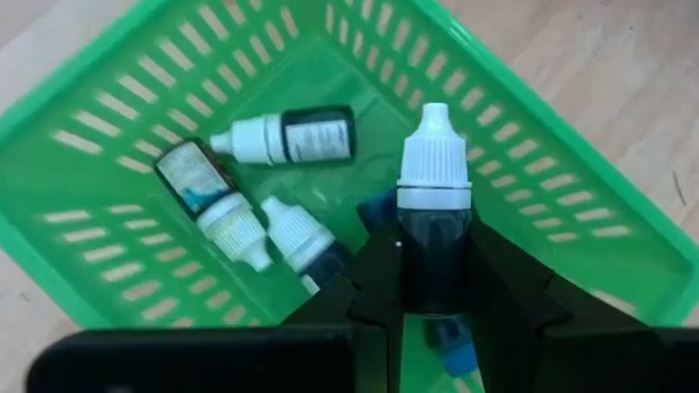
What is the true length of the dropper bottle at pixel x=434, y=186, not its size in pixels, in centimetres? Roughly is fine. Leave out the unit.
5

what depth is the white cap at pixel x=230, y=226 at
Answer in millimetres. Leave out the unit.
136

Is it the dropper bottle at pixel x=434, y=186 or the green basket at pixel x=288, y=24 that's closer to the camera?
dropper bottle

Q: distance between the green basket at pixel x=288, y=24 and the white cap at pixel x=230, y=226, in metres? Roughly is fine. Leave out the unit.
0.07

